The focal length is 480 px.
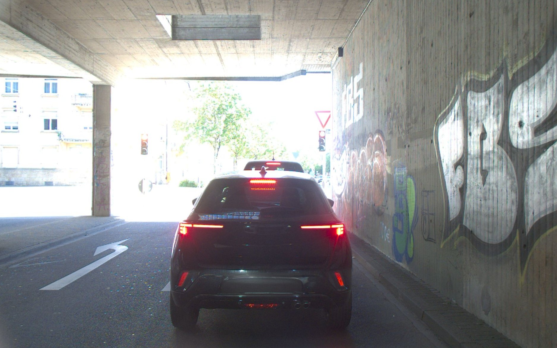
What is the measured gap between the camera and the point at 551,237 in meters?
3.72

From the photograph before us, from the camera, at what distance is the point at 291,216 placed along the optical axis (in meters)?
4.38

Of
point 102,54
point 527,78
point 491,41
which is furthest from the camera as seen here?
point 102,54

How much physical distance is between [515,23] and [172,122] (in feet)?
176

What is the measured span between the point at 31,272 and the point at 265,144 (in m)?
72.0

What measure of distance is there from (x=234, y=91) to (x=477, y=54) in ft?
179

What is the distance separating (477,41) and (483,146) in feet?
3.55

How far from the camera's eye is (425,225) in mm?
6661

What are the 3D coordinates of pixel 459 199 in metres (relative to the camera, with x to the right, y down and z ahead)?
(2.08, 0.28, 5.51)

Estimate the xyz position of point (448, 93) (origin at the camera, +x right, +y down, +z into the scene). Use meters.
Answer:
(2.07, -0.94, 5.83)

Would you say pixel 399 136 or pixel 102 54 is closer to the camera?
pixel 399 136

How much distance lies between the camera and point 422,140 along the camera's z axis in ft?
22.2

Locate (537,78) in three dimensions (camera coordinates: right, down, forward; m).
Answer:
(2.12, -0.75, 3.91)

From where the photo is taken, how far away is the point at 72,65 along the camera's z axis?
41.2 ft

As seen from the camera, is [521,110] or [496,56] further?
[496,56]

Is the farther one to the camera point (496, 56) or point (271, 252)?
point (496, 56)

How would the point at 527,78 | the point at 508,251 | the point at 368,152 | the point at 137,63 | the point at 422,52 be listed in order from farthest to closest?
the point at 137,63 > the point at 368,152 > the point at 422,52 > the point at 508,251 > the point at 527,78

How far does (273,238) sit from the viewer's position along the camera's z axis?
4.26 m

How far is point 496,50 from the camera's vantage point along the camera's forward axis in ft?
15.2

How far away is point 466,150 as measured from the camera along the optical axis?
5.26 metres

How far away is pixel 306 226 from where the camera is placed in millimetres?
4262

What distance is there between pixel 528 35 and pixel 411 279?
3.61 m

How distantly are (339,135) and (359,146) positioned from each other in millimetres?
3079
